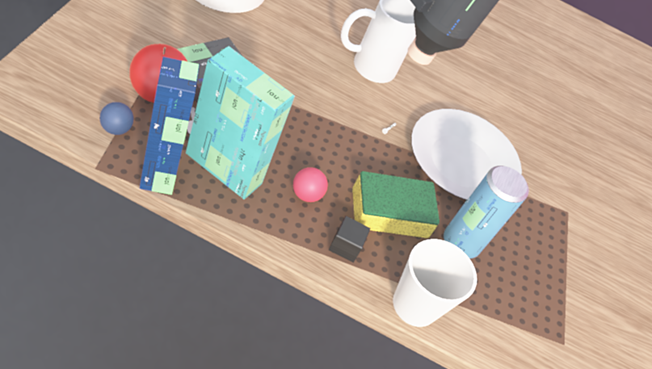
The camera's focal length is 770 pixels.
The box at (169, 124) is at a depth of 812 mm.
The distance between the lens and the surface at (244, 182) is 916 mm.
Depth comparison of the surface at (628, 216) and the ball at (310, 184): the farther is the surface at (628, 216).
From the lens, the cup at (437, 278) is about 911 mm away.
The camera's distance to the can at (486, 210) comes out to 903 mm.
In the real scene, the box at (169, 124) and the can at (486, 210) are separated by 378 mm, point to point.
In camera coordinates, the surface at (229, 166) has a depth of 914 mm.
